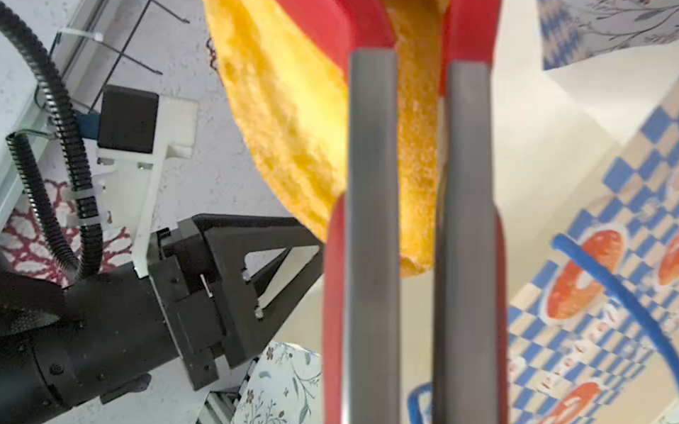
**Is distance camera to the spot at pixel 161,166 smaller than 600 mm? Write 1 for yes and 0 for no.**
1

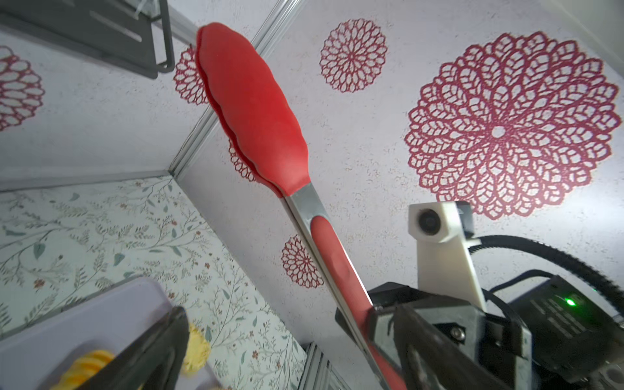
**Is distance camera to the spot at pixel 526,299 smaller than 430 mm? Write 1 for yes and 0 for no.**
1

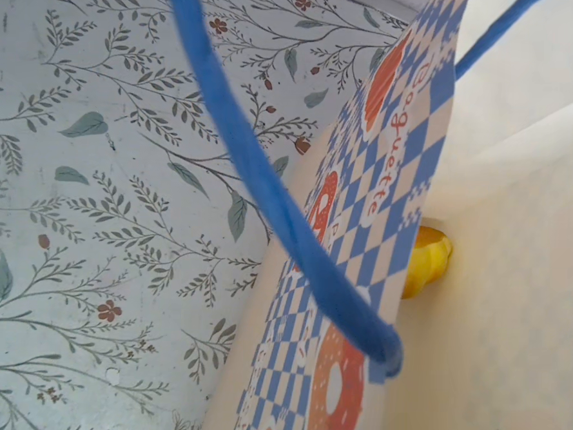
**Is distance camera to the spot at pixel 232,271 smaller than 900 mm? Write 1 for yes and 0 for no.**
1

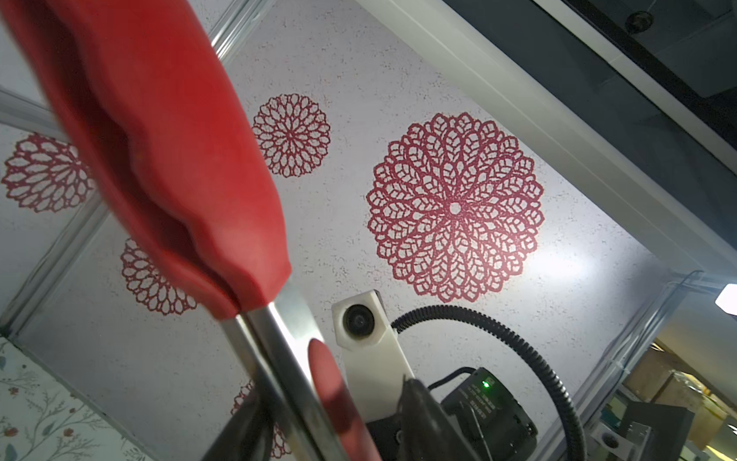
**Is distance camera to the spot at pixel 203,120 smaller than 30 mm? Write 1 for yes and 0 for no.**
0

